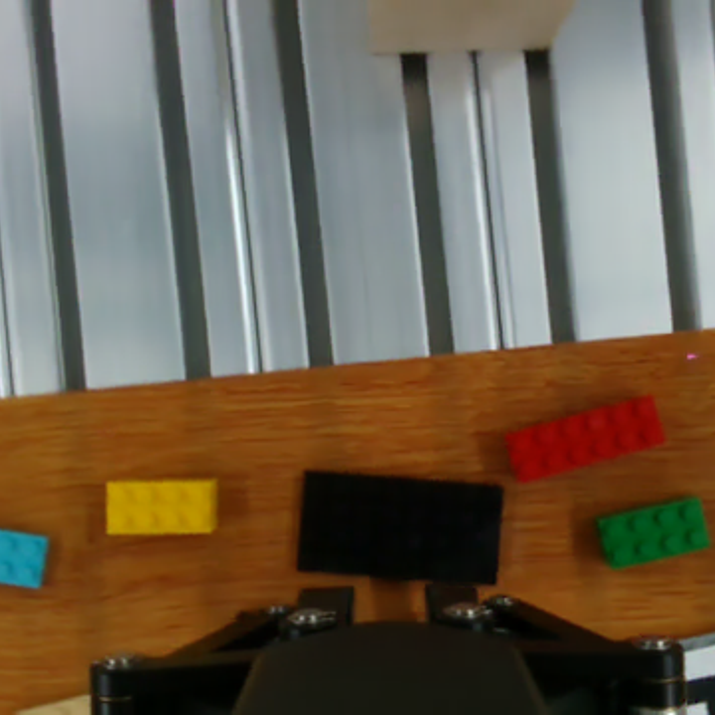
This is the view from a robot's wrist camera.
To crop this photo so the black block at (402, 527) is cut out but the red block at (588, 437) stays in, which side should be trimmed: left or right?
Left
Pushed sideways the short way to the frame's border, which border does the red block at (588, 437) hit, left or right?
Right
